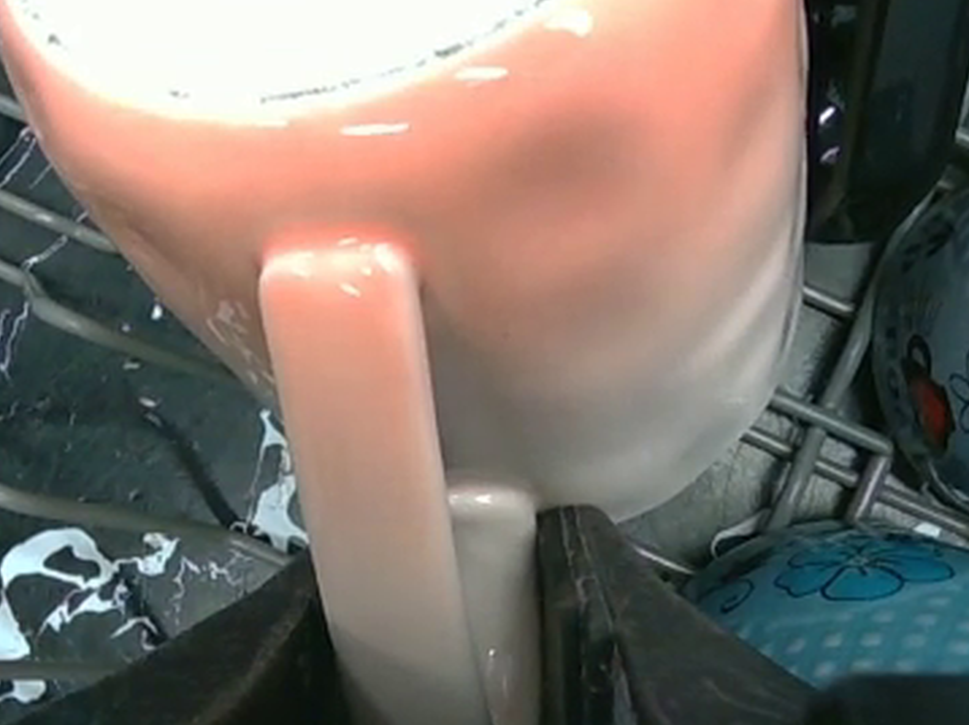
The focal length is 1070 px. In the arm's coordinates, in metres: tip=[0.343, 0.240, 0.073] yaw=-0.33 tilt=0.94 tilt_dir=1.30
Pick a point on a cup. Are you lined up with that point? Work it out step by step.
Cup: at (404, 44)
Where the gripper would land if lowered vertically: (466, 524)
Error right in the image ≈ 0.001 m
Error up in the image ≈ 0.040 m
Image right, in the arm's axes = (cos(yaw), sin(yaw)) = (cos(-0.33), sin(-0.33)) = (0.946, -0.324)
Image up, in the arm's axes = (-sin(yaw), cos(yaw)) = (0.324, 0.946)
Move = error right × image right + error up × image up = 0.001 × (0.946, -0.324) + 0.040 × (0.324, 0.946) = (0.014, 0.038) m
Goal = tip + move = (0.343, 0.240) + (0.014, 0.038) = (0.357, 0.278) m
Length of the move = √(0.014² + 0.038²) = 0.040 m
Lined up (within 0.02 m)? 0.040 ≥ 0.02, so no
